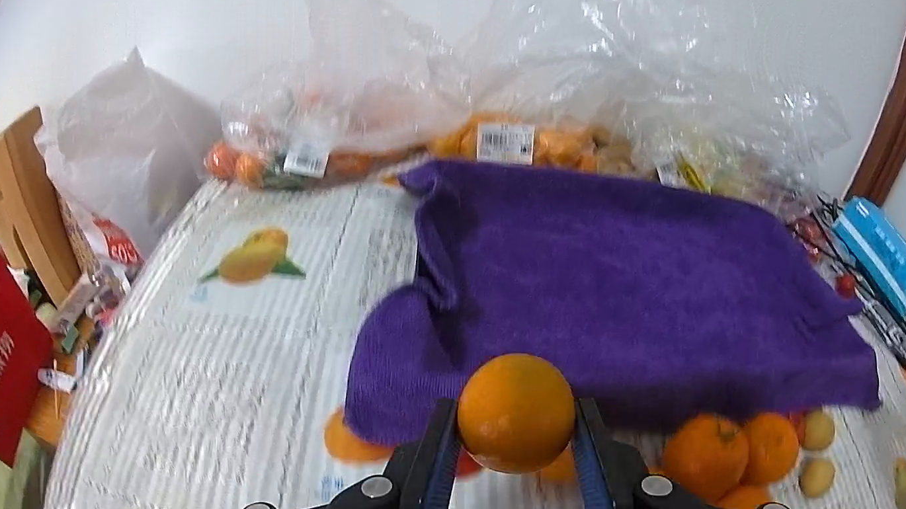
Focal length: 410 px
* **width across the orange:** 0.032 m
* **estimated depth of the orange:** 0.100 m
